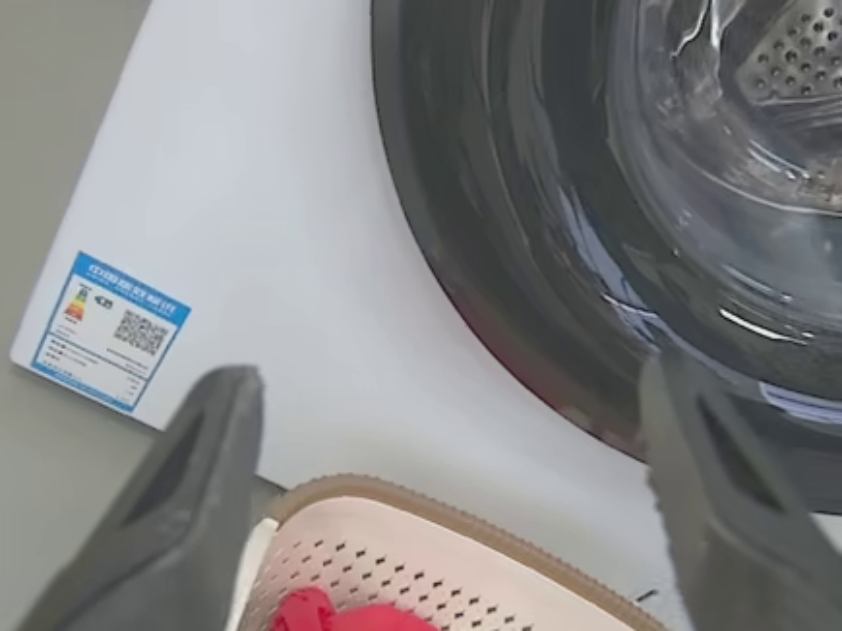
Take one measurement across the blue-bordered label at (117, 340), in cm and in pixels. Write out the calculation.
Real size ≈ 6.9 cm
Opposite edges: (55, 309), (159, 361)
Size in pixels = √((159 − 55)² + (361 − 309)²) = 116 px
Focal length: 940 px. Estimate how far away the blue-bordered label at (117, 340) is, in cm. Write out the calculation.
Depth = focal length × real size / size in pixels = 940 × 6.9 / 116 = 55.9 cm
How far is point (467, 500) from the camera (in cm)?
62.6
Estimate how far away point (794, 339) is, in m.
0.467
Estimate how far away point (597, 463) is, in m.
0.583
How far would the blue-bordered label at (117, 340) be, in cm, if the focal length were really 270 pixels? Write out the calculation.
Depth = focal length × real size / size in pixels = 270 × 6.9 / 116 = 16.1 cm
